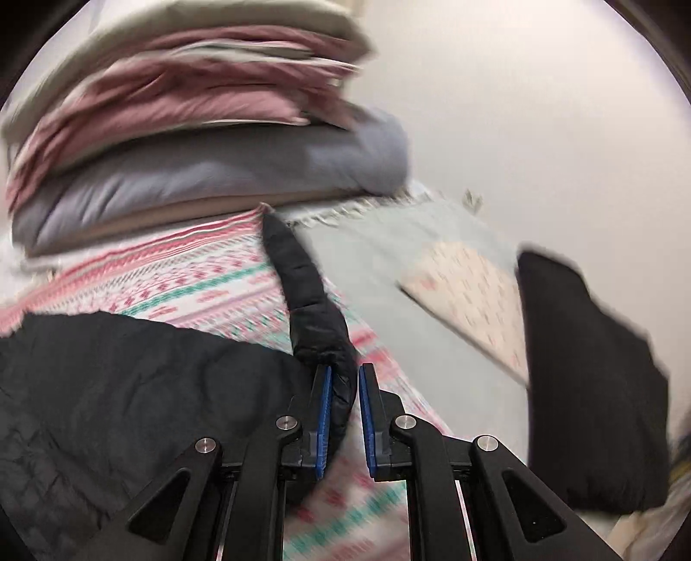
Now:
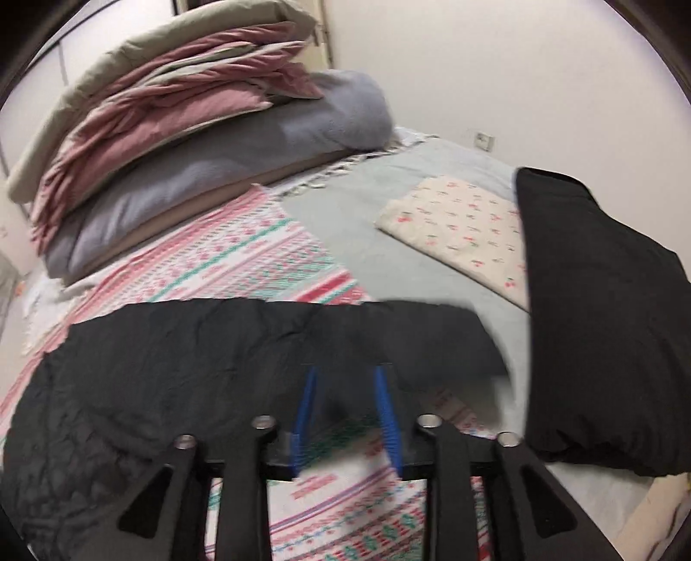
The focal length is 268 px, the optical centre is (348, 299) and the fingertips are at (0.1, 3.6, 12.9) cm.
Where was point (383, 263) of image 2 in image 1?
[407, 328]
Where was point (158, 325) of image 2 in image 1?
[138, 348]
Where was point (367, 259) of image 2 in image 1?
[393, 322]
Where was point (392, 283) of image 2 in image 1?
[417, 352]
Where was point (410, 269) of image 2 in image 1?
[433, 339]
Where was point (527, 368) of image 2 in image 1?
[526, 435]
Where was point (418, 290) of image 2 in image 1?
[439, 361]
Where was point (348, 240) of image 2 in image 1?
[370, 295]
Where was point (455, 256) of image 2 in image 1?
[472, 330]
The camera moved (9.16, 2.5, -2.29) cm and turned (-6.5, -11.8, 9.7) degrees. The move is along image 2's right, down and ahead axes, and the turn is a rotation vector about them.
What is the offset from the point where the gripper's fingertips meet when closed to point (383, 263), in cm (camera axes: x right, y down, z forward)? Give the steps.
In image 1: (407, 328)
Lens distortion: small
Corrected for the turn = (407, 328) rotated by (6.5, 11.8, -9.7) degrees = (470, 283)
Disparity in x = 470 - 383 = 87 px
Pixels from centre = 470 - 348 = 122 px
Depth = (focal length * move right - pixels from centre * move ahead) / disparity = (268 * 9.16 - 122 * (-2.29)) / 87 = (2454.88 - (-279.38)) / 87 = 2734.26 / 87 = 31.4 cm
Right of the camera = (x - centre x) * depth / focal length = (383 - 348) * 31.4 / 268 = 4.1 cm
Down from the camera = (y - centre y) * depth / focal length = (263 - 299) * 31.4 / 268 = -4.2 cm
Offset = (right, down, depth) - fingertips = (4.1, -4.2, 31.4) - (0.1, 3.6, 12.9) = (4.0, -7.8, 18.5) cm
Between the fingers? no
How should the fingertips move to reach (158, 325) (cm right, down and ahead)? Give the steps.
In image 1: (138, 348)
Lens distortion: too large to triangulate
Depth by eye: about 26.1 cm
Right of the camera: about -22.7 cm
Down from the camera: about 3.2 cm
Offset = (right, down, depth) - fingertips = (-22.7, 3.2, 26.1) - (0.1, 3.6, 12.9) = (-22.8, -0.4, 13.2) cm
Between the fingers? no
